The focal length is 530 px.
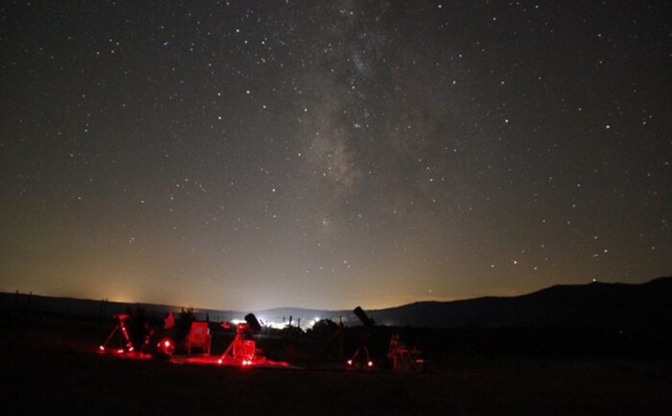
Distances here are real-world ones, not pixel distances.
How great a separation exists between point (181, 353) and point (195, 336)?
142 centimetres

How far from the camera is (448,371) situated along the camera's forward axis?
17.5 m

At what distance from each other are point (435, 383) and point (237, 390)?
18.3ft

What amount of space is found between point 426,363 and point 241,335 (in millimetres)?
5970

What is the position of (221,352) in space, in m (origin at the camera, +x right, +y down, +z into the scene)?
(-4.27, 5.40, 19.88)

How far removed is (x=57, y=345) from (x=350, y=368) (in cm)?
892

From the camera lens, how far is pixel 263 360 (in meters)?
16.3

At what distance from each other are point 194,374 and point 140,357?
152 inches

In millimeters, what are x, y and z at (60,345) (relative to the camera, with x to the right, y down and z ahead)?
(-8472, 4240, 16406)

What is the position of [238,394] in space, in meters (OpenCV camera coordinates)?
(-1.71, 3.28, 9.41)

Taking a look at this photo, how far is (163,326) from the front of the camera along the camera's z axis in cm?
1931

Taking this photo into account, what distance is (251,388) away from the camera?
10164 millimetres

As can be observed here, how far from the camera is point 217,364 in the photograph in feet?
46.1

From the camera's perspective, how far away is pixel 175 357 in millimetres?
15219

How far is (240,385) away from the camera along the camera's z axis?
1048cm

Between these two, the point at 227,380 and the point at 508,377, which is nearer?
the point at 227,380

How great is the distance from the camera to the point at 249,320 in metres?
16.9

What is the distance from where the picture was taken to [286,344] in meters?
23.9

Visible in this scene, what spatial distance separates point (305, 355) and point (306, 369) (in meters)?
5.73
